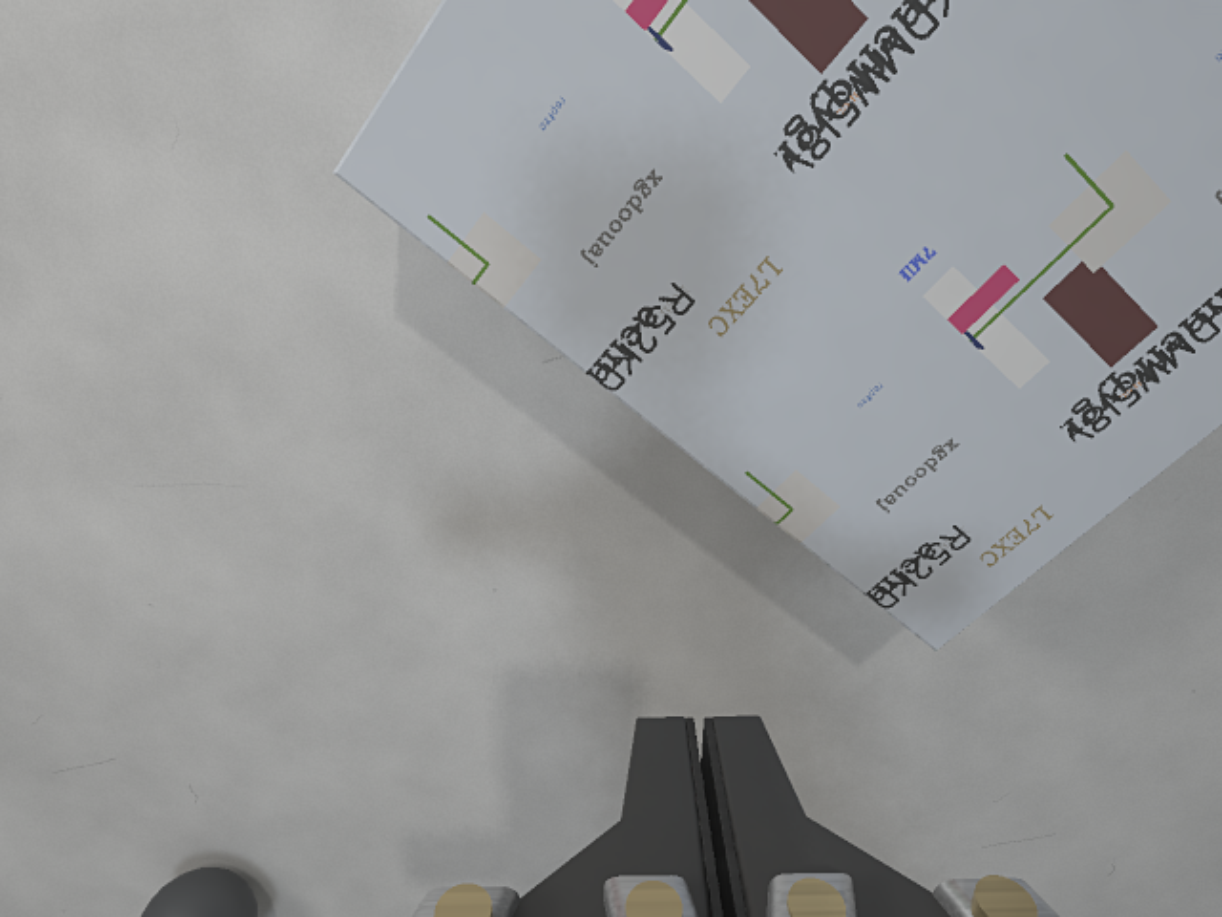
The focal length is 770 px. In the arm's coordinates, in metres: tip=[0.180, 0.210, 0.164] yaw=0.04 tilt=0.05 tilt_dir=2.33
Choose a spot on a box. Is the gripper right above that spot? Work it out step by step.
Box: pixel (846, 251)
Going straight down, the gripper lands at: (657, 386)
Error right in the picture ≈ 0.034 m
Error up in the picture ≈ 0.044 m
Picture right, in the arm's axes = (cos(yaw), sin(yaw)) = (cos(0.04), sin(0.04)) = (0.999, 0.040)
Picture up, in the arm's axes = (-sin(yaw), cos(yaw)) = (-0.040, 0.999)
Move = error right · picture right + error up · picture up = 0.034 · (0.999, 0.040) + 0.044 · (-0.040, 0.999) = (0.032, 0.045) m
Target = tip + move = (0.180, 0.210) + (0.032, 0.045) = (0.212, 0.255) m
Distance to move = √(0.032² + 0.045²) = 0.055 m
Lined up (within 0.02 m)? 0.055 ≥ 0.02, so no
